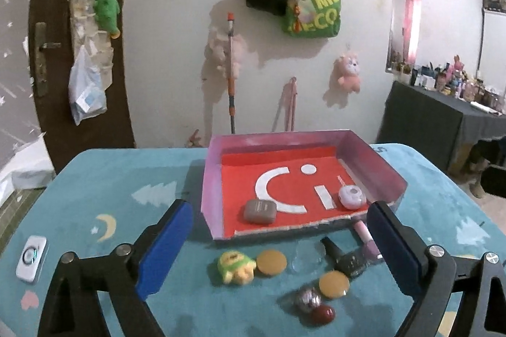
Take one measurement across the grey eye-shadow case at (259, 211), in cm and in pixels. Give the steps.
True size ≈ 5.2 cm
Edge pixels: (242, 209), (276, 214)
Size in the image = √((276 − 242)² + (214 − 209)²) = 34 px
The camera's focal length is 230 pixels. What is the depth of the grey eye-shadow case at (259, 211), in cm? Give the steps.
Depth = focal length × true size / size in the image = 230 × 5.2 / 34 = 35.2 cm
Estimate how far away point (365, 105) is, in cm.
155.0
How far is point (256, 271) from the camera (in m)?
0.25
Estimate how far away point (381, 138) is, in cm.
166.1
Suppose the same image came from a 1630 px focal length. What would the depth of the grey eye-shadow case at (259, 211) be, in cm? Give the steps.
Depth = focal length × true size / size in the image = 1630 × 5.2 / 34 = 249.3 cm
